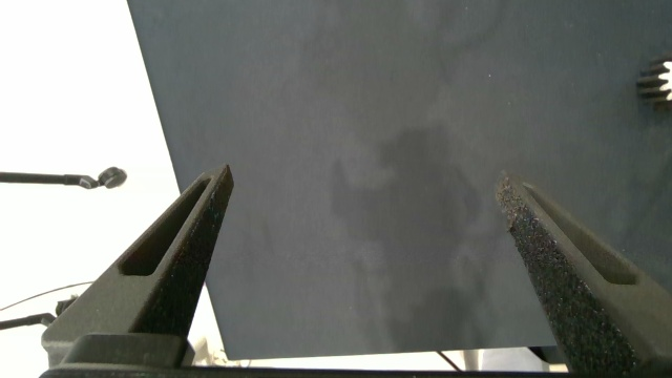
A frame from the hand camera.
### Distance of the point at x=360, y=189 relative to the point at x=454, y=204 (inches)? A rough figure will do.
3 inches.

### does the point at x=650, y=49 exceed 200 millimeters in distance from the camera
Yes.

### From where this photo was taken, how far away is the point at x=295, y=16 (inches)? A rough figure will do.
12 inches.

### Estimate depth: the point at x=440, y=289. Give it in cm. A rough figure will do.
33 centimeters.

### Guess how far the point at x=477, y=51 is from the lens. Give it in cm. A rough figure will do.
28 centimeters.

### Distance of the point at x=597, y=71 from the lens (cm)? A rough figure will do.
27 centimeters.

